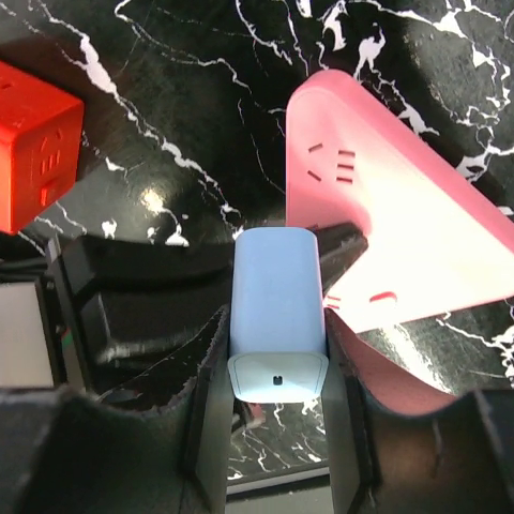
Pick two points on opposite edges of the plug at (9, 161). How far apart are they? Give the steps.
True span ≈ 8.5 cm
Endpoints: (9, 65), (9, 232)
Span in pixels = 232 - 65 = 167 px
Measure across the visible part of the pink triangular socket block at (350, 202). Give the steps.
True span ≈ 11.6 cm
Endpoints: (287, 144), (465, 307)
Span in pixels = sqrt((465 - 287)^2 + (307 - 144)^2) = 241 px
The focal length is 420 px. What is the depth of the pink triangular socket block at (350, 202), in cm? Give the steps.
Depth = focal length * true span / span in pixels = 420 * 11.6 / 241 = 20.2 cm
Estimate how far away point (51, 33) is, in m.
0.207
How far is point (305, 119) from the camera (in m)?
0.182
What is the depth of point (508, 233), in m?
0.184
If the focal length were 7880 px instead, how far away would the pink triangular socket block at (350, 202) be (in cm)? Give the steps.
Depth = focal length * true span / span in pixels = 7880 * 11.6 / 241 = 379.3 cm
